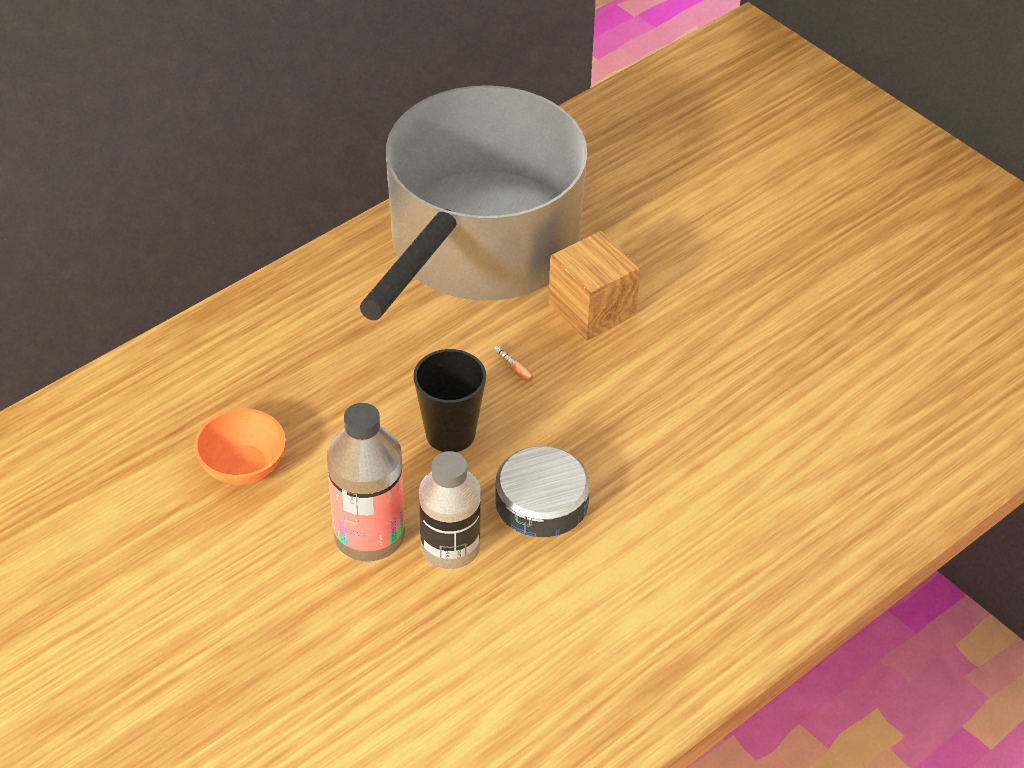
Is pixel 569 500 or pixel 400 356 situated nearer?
pixel 569 500

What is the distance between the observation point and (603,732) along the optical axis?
159.2cm

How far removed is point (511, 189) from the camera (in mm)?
2035

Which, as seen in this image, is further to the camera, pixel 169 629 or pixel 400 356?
pixel 400 356

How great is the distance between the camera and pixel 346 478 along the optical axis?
1.627 metres

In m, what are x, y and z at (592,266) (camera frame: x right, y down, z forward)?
(0.078, -0.114, 1.868)

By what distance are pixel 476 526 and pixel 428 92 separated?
2.918 feet

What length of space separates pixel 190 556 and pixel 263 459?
123mm

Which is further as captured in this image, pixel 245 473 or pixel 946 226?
pixel 946 226

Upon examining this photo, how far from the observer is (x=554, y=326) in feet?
6.253

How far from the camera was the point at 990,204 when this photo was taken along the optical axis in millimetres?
2037

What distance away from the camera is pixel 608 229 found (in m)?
2.002

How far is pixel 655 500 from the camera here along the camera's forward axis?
175.9cm

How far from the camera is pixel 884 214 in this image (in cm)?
202.4

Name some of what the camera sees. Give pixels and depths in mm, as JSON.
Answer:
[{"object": "pot", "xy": [480, 176], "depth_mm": 2048}, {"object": "plug", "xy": [515, 365], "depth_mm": 1855}]

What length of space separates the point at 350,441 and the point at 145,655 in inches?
10.00

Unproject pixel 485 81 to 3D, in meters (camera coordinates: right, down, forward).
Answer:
(-0.034, -0.390, 2.483)

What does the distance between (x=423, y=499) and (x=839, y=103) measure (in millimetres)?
779
